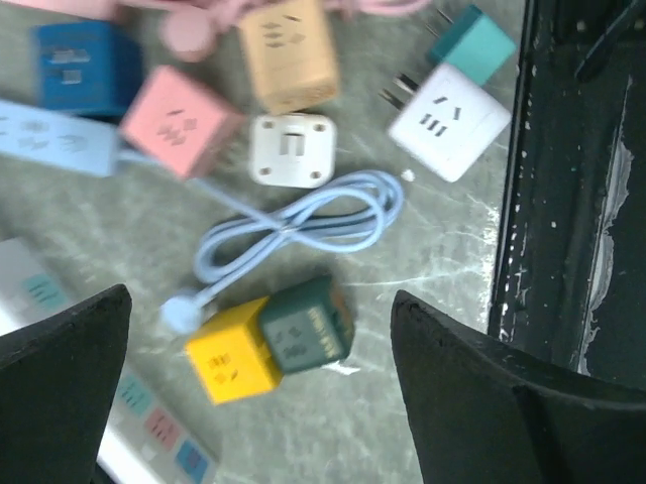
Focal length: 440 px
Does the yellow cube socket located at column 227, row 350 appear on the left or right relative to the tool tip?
left
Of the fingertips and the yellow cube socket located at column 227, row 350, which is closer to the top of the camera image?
The fingertips.
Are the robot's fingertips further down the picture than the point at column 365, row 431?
No.
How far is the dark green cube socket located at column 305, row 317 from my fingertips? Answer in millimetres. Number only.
178
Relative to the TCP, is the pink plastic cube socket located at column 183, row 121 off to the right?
No.
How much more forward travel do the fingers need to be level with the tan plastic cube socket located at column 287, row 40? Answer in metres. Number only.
0.200
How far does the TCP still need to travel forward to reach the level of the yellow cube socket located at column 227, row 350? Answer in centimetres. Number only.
6.8
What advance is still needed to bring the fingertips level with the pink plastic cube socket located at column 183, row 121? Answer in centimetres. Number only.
17.9
